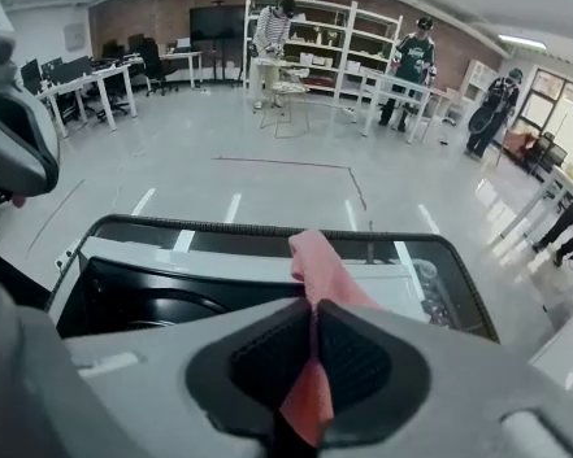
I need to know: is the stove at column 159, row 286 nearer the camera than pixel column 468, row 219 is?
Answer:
Yes
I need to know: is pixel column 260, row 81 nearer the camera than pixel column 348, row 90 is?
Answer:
Yes
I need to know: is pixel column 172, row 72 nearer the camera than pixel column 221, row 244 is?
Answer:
No
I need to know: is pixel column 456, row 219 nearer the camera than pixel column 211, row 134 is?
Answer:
Yes
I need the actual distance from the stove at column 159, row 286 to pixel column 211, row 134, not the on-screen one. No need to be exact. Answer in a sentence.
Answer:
I'd say 2.2 metres.
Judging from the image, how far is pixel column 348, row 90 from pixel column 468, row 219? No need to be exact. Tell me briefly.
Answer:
Estimated: 3.6 metres.
